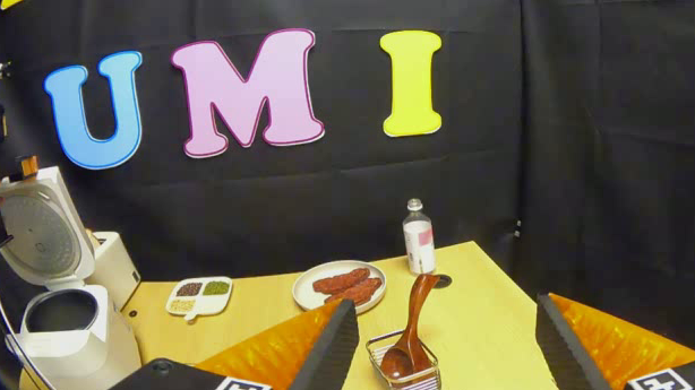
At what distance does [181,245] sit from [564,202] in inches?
41.08

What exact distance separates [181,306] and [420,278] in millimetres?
583

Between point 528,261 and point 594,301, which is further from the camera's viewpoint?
point 528,261

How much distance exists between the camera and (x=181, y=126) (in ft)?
2.675

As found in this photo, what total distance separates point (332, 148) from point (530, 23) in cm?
67.3

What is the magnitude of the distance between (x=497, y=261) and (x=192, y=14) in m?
1.174

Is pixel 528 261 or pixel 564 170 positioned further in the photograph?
pixel 528 261

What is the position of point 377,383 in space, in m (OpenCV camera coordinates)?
(0.023, 0.331, 0.486)

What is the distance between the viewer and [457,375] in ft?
1.531

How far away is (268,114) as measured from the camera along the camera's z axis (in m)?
0.831

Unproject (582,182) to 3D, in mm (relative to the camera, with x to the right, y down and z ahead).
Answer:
(584, -19, 774)

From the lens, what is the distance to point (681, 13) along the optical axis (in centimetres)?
39.8

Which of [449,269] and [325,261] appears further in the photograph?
[325,261]

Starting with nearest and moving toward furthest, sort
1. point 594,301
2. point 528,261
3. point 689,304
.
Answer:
point 689,304 < point 594,301 < point 528,261

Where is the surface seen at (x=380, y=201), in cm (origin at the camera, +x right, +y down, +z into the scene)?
(8.6, 2.0, 93.8)

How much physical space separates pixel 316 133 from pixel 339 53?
22.4 centimetres

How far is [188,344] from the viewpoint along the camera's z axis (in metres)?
0.622

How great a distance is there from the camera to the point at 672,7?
1.351ft

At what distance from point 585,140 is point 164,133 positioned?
3.444 ft

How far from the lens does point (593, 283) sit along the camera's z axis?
0.787 meters

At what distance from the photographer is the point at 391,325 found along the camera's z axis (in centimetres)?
62.1

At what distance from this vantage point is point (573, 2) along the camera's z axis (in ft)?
2.132

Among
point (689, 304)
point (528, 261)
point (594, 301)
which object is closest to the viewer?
point (689, 304)
